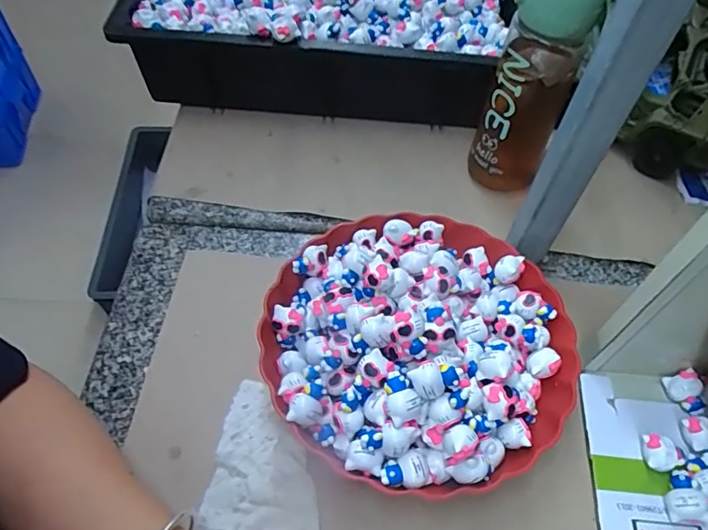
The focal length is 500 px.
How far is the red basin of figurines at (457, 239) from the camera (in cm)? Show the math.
Opposite edges: (259, 358), (581, 360)
Real size ≈ 25.4 cm
Apparent size = √((581 − 259)² + (360 − 358)²) = 322 px
Distance = focal length × real size ÷ apparent size = 500 × 25.4 ÷ 322 = 39.4 cm
